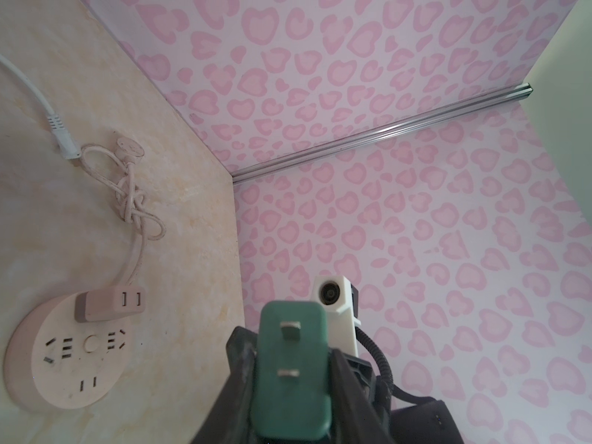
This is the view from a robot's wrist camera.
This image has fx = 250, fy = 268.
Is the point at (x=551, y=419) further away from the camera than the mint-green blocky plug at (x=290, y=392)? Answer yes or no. Yes
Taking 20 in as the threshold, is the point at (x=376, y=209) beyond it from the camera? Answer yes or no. Yes
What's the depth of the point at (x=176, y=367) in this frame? About 0.385 m
